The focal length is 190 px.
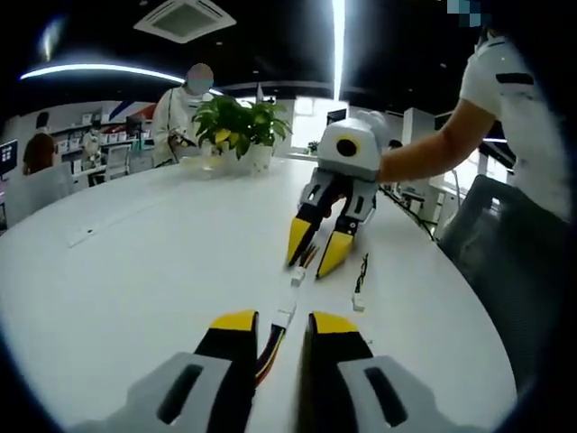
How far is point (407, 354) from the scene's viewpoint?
94 mm

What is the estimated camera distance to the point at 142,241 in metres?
0.203

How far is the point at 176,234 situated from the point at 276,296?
0.170 m

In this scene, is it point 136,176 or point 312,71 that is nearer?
point 136,176

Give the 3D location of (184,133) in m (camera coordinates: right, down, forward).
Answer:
(-0.687, -0.609, 1.044)

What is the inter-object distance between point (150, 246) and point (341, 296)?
229 mm

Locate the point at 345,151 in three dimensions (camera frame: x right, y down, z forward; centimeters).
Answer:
(6.6, -8.2, 19.5)

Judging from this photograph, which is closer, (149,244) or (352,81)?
(149,244)

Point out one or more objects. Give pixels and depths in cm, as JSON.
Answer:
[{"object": "white table", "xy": [135, 262], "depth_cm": 16.3}]

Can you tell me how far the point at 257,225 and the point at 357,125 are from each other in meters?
0.198

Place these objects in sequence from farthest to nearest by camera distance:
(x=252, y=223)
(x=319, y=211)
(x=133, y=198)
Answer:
(x=133, y=198), (x=252, y=223), (x=319, y=211)

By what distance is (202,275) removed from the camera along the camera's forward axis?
167 millimetres

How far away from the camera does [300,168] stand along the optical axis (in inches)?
42.12

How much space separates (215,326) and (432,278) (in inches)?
9.53

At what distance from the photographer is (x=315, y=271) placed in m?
0.191

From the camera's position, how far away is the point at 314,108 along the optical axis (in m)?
4.738

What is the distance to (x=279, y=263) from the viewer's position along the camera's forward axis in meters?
0.200

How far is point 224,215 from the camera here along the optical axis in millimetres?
312
